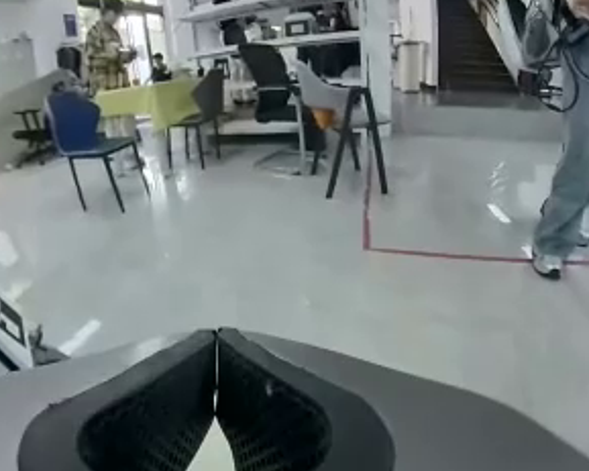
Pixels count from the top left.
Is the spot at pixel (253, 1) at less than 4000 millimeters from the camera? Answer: Yes
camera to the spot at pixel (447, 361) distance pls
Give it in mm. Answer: 891 millimeters
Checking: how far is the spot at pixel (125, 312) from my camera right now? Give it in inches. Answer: 40.6 inches
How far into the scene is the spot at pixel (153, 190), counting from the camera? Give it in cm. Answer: 208.6 centimeters
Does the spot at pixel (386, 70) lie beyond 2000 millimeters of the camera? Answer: Yes
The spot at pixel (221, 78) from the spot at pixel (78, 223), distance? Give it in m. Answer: 1.613 meters
